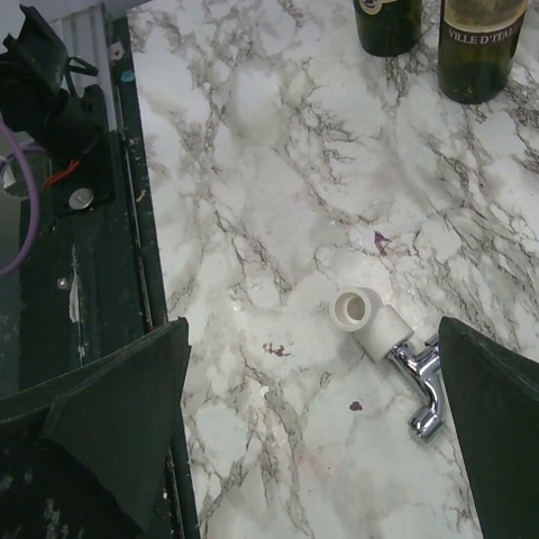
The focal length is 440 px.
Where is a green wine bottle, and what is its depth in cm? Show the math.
Position in the image: (389, 23)
Edge pixels: (357, 28), (419, 28)
Apparent size = 419 - 357 = 62 px
Physical size ≈ 6.9 cm
Depth = focal length * physical size / apparent size = 440 * 6.9 / 62 = 49.0 cm
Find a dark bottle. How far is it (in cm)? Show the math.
Position in the image: (478, 36)
Edge pixels: (438, 51), (514, 51)
Apparent size = 514 - 438 = 76 px
Physical size ≈ 7.0 cm
Depth = focal length * physical size / apparent size = 440 * 7.0 / 76 = 40.5 cm
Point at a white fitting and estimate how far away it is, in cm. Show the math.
Position in the image: (359, 313)
Edge pixels: (338, 292), (395, 345)
Apparent size = sqrt((395 - 338)^2 + (345 - 292)^2) = 78 px
Physical size ≈ 5.7 cm
Depth = focal length * physical size / apparent size = 440 * 5.7 / 78 = 32.2 cm
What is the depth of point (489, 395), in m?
0.100
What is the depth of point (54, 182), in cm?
49.7
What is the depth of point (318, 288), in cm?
39.4
